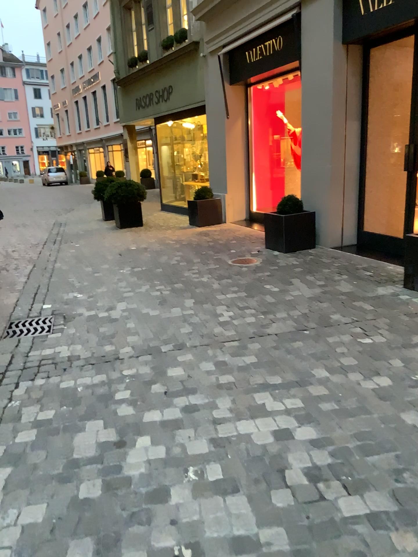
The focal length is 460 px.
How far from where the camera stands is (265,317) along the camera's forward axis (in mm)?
3762

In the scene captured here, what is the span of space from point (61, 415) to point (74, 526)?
2.79ft

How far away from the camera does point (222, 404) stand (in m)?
2.47

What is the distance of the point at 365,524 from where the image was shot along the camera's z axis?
1.62m

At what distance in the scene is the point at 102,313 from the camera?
412 centimetres

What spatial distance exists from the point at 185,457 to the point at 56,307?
2770 millimetres

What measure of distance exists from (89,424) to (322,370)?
54.5 inches

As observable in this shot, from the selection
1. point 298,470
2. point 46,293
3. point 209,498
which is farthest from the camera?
point 46,293

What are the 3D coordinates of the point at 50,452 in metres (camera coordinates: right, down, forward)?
(-0.73, 0.84, 2.14)

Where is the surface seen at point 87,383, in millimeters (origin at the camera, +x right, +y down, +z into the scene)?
(-742, 679, 2834)

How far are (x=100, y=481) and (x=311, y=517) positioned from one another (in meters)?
0.86

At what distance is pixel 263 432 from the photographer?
7.20 feet

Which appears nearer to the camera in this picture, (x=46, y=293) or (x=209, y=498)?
(x=209, y=498)

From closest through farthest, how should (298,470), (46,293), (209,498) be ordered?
(209,498)
(298,470)
(46,293)

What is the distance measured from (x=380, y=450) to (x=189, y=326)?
1914mm

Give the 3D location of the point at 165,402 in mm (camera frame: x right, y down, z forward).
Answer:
(-234, 714, 2533)

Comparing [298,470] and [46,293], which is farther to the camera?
[46,293]

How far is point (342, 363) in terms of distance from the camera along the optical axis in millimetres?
2867

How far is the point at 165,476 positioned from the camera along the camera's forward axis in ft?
6.32

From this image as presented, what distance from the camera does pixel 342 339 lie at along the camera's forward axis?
10.6 ft

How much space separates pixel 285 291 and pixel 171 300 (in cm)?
108

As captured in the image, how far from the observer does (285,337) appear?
334 cm

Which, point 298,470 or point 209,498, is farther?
point 298,470
